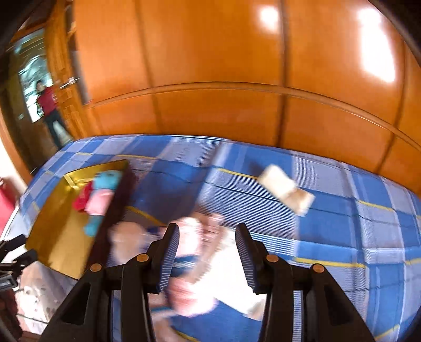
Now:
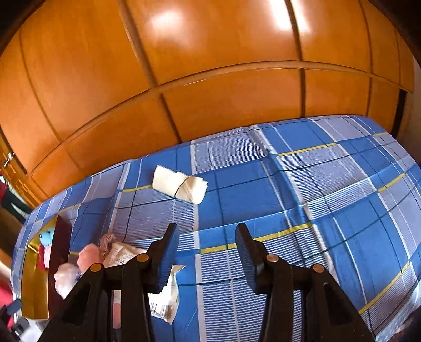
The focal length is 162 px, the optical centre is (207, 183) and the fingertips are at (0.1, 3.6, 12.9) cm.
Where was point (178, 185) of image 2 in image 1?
[287, 191]
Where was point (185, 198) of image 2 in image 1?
[291, 206]
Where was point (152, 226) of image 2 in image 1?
[253, 219]
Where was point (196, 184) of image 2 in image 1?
[306, 198]
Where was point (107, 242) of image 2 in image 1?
[216, 223]
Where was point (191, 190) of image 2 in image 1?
[300, 202]
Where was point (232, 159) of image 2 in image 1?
[327, 187]
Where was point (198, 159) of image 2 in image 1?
[300, 173]
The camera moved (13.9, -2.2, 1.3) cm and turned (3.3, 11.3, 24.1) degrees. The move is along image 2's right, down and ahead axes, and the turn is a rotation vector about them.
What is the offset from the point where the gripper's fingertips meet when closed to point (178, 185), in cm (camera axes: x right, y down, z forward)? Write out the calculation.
Same point in image 1: (287, 191)
Lens distortion: too large to triangulate
Estimated depth ≈ 28.0 cm
Right of the camera = (x − centre x) × depth ÷ focal length = (178 − 207) × 28.0 ÷ 162 = -5.0 cm
Down from the camera = (y − centre y) × depth ÷ focal length = (185 − 183) × 28.0 ÷ 162 = 0.3 cm
From the fingertips = (right, down, depth) − fingertips = (-5.0, 0.3, 28.0) − (0.1, 3.6, 12.9) = (-5.1, -3.3, 15.1) cm
Between the fingers? no
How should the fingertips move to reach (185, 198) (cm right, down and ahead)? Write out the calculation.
Same point in image 1: (291, 206)
Lens distortion: too large to triangulate
Estimated depth ≈ 27.0 cm
Right of the camera = (x − centre x) × depth ÷ focal length = (185 − 207) × 27.0 ÷ 162 = -3.7 cm
Down from the camera = (y − centre y) × depth ÷ focal length = (198 − 183) × 27.0 ÷ 162 = 2.5 cm
From the fingertips = (right, down, depth) − fingertips = (-3.7, 2.5, 27.0) − (0.1, 3.6, 12.9) = (-3.8, -1.1, 14.1) cm
Between the fingers? no
